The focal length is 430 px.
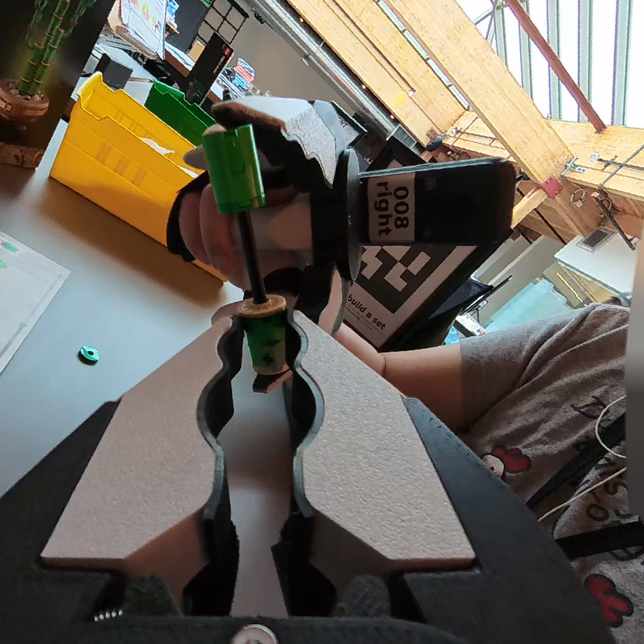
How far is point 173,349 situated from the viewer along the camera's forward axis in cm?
40.6

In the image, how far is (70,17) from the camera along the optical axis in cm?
39.6

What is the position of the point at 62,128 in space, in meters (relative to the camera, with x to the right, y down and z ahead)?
(-0.405, -0.299, 0.643)

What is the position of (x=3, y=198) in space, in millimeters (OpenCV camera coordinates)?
(-308, -118, 387)

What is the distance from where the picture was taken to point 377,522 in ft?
0.224

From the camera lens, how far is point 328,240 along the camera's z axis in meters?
0.240

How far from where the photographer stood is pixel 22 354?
26.7 cm

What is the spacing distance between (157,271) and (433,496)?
0.498 m

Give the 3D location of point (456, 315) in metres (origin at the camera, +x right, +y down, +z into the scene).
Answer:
(0.328, -0.009, 1.122)

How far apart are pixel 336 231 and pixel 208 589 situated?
221 millimetres

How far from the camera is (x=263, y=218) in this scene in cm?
23.1

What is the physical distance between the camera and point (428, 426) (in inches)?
3.54

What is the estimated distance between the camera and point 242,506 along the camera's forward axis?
0.311 meters

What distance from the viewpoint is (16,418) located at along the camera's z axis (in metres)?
0.228
